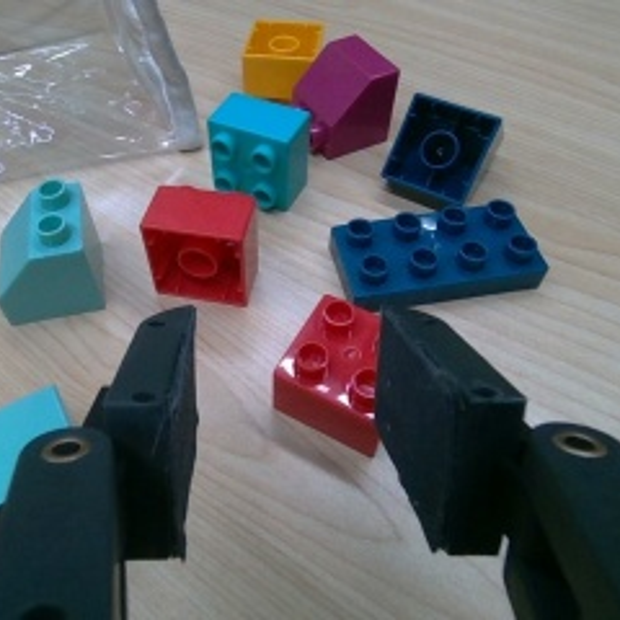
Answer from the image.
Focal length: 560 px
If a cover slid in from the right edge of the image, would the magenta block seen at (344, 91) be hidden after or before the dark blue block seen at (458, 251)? After
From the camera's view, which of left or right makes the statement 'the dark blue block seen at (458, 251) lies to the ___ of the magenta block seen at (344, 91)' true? Right
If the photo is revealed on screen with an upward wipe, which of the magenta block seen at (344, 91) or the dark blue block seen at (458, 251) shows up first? The dark blue block
